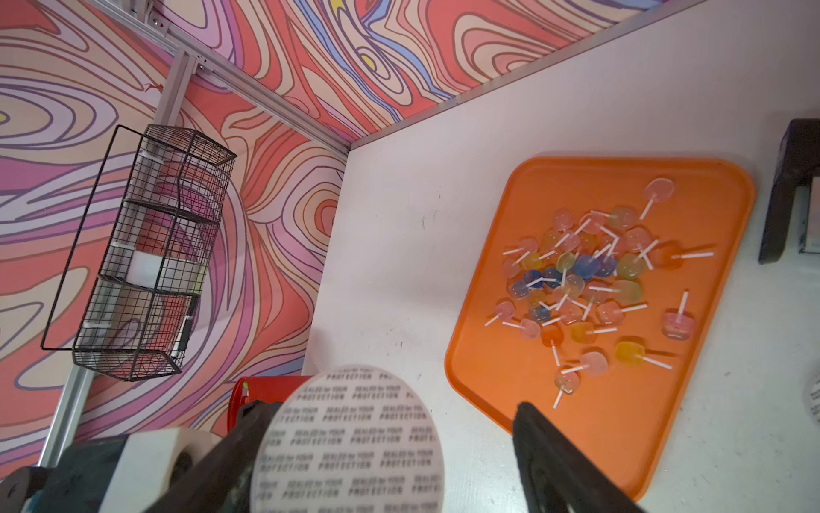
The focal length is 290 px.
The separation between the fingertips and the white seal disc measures two centimetres.
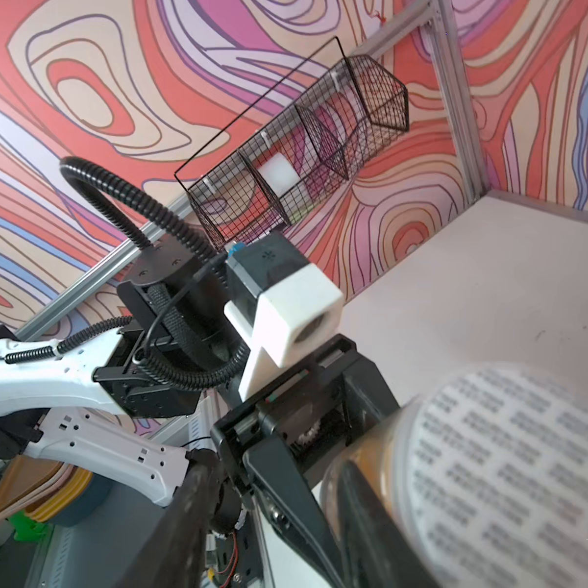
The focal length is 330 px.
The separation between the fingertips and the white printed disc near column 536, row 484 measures six centimetres.
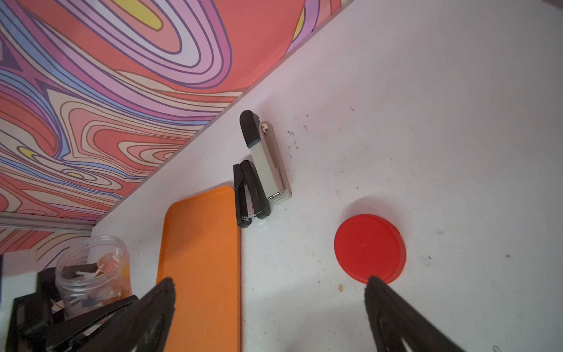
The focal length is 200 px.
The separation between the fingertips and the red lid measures sixteen centimetres.
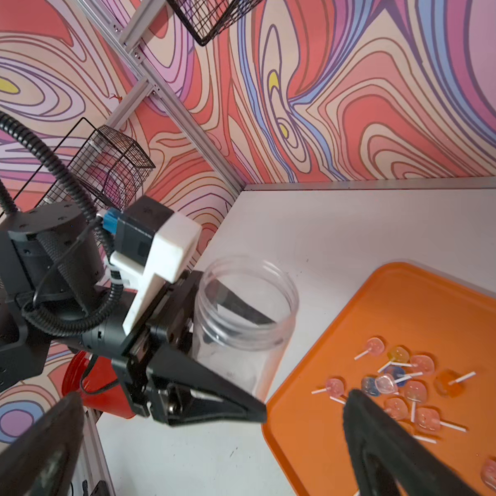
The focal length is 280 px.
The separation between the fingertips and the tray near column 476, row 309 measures thirty-nine centimetres.
